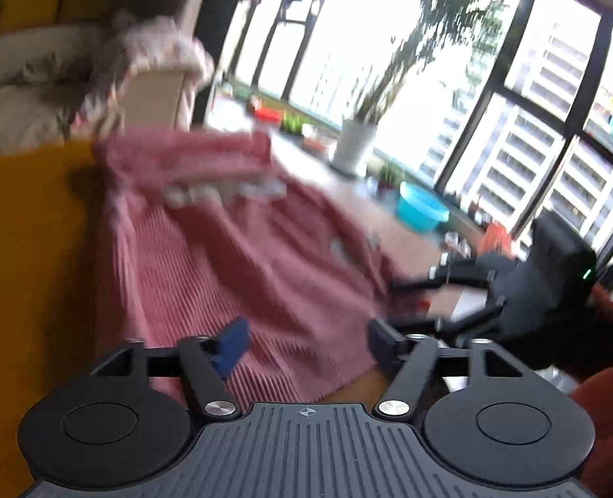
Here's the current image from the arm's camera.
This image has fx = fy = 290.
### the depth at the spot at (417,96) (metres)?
1.816 m

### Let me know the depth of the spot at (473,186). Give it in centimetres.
195.6 cm

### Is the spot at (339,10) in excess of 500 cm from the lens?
no

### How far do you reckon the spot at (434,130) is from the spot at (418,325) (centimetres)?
224.7 cm

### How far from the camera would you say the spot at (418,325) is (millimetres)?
246 mm

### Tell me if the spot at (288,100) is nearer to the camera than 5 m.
yes

